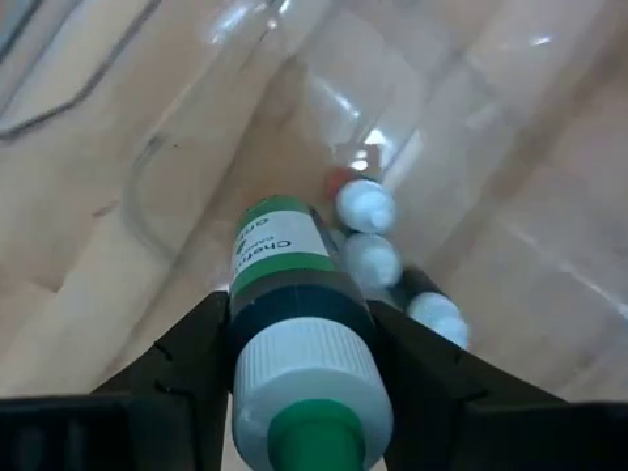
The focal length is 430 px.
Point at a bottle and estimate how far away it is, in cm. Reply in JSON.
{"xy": [313, 412], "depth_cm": 6.4}
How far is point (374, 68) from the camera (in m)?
0.17
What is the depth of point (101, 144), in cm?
17.1
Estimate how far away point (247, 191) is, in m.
0.18
